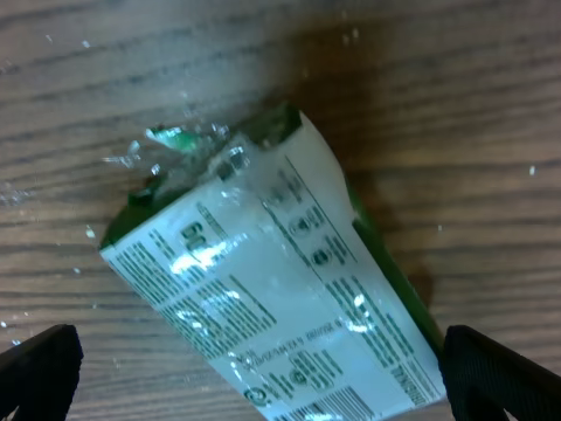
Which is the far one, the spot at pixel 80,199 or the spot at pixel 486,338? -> the spot at pixel 80,199
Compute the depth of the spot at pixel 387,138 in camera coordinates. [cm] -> approximately 10.2 cm
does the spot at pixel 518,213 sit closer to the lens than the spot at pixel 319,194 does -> nope
